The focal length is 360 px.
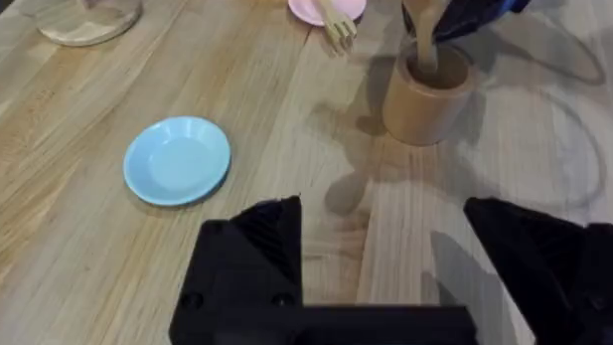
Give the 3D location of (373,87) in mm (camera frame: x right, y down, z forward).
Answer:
(60, -76, 328)

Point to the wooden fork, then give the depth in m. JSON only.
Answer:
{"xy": [337, 27], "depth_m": 0.344}

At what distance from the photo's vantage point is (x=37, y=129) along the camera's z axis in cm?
29.9

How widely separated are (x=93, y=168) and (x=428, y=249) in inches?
10.20

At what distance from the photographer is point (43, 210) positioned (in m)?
0.26

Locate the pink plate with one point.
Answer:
(303, 7)

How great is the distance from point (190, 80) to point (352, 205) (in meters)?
0.19

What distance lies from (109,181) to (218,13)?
20.9 cm

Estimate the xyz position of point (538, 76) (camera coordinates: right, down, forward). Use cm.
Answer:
(21.4, -8.9, 33.8)

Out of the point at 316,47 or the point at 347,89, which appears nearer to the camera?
the point at 347,89

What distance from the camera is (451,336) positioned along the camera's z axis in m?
0.08

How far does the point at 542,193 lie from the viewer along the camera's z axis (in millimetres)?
275

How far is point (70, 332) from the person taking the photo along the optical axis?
0.724 feet

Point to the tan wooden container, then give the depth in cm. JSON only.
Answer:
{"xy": [424, 90], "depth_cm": 24.9}

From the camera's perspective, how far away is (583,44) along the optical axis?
1.183 feet

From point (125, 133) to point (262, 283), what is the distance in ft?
0.79

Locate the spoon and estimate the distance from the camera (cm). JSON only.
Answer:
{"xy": [421, 41], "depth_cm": 22.7}

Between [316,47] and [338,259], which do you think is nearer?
[338,259]

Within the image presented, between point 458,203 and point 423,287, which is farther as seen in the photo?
point 458,203

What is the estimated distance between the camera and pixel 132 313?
0.23m

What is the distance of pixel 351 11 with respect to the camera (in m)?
0.37
